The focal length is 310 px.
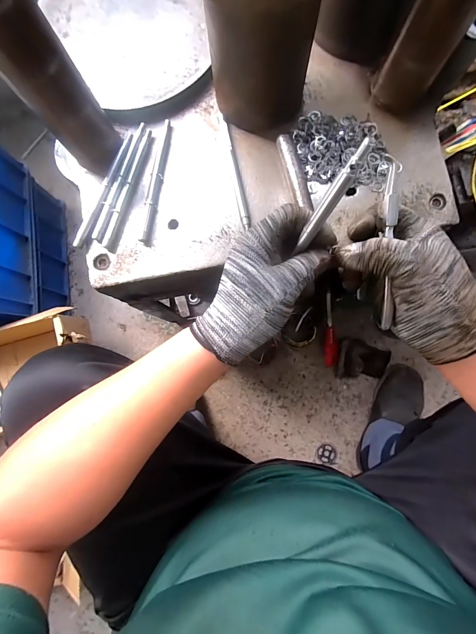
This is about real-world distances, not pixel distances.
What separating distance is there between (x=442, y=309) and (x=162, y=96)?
39.8 cm

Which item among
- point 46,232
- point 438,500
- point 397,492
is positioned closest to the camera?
point 438,500

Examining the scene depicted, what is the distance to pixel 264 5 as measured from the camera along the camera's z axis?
0.785ft

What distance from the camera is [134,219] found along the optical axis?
38.5 centimetres

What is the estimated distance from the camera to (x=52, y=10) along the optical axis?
40.2 cm

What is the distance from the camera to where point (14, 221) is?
0.661 meters

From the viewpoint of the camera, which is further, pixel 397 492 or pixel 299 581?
pixel 397 492

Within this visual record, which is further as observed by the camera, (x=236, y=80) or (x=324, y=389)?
(x=324, y=389)

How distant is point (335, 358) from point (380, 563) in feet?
1.729

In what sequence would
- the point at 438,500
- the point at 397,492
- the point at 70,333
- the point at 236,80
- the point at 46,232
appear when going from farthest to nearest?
the point at 46,232 → the point at 70,333 → the point at 397,492 → the point at 438,500 → the point at 236,80

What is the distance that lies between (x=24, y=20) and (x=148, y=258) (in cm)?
22.7

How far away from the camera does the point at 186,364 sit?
267 mm

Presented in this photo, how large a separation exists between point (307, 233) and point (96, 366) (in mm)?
256

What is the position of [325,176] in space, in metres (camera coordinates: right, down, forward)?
(0.108, -0.174, 0.380)

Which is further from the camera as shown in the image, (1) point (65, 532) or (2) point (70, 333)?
(2) point (70, 333)

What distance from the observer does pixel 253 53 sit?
0.284 metres

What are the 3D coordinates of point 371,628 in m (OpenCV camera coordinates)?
(0.088, 0.208, 0.213)

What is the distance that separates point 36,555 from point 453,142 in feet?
2.239

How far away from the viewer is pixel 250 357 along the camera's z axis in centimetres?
76.9

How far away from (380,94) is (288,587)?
528 mm

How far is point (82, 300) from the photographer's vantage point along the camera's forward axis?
83.6cm

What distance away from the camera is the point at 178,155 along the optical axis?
0.397 metres

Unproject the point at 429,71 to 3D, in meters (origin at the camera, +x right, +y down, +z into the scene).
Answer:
(0.216, -0.279, 0.348)
